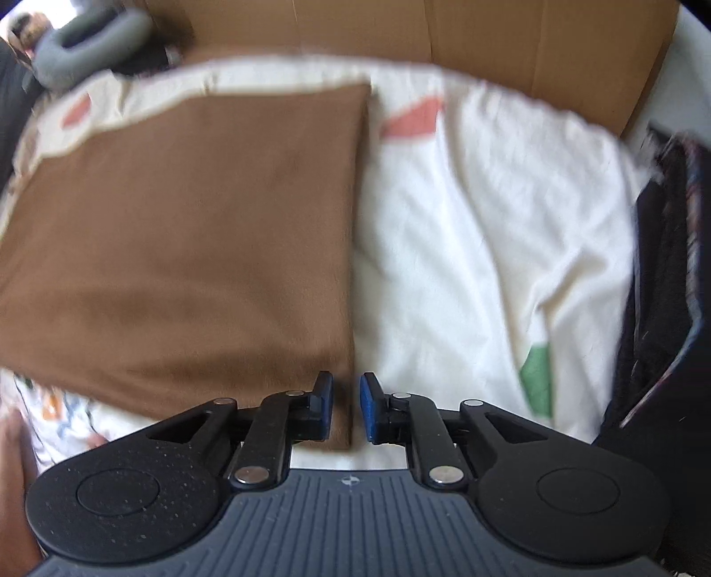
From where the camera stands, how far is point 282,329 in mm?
183

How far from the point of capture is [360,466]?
139 millimetres

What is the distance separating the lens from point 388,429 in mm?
84

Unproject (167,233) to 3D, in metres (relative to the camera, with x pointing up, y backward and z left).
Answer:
(0.050, -0.225, 0.147)

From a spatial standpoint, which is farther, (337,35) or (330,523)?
(337,35)

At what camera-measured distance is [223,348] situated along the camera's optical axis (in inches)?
7.18

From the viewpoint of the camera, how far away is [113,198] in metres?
0.260

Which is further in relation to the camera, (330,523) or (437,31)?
(437,31)

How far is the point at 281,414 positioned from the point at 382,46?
405mm

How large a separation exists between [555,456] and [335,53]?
1.550 feet

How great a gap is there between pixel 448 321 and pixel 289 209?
0.127 meters

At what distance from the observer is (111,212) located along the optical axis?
0.252 m

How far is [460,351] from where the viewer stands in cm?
16.9

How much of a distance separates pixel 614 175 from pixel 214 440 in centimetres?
31.1

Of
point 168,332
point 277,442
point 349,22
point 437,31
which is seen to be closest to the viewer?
point 277,442

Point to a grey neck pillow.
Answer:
(89,39)

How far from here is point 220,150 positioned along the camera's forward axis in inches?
9.90

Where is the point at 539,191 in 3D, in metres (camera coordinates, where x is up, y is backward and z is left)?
(0.077, -0.206, -0.136)
